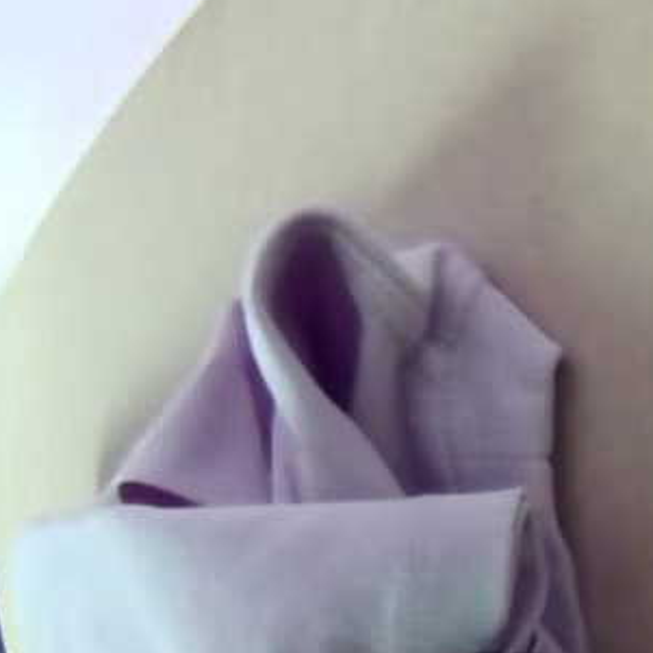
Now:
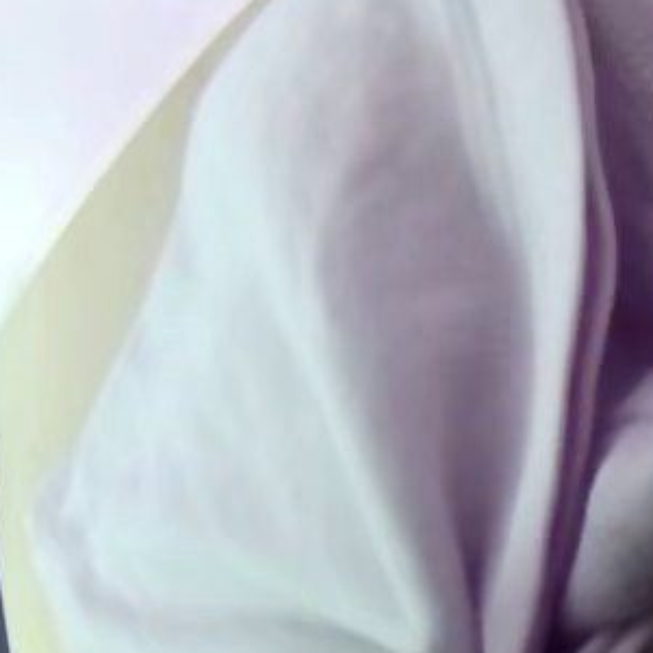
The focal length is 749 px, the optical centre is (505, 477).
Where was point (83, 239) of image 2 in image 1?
[69, 226]
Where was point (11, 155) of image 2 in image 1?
out of view
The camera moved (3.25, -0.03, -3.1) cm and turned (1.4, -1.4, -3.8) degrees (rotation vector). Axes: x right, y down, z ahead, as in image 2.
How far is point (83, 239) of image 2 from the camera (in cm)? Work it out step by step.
Match in image 1: (69, 226)
Lens distortion: too large to triangulate
Depth ~ 35.8 cm
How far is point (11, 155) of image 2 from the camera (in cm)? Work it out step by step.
Match in image 1: out of view, so can't triangulate
Depth ~ 31.7 cm
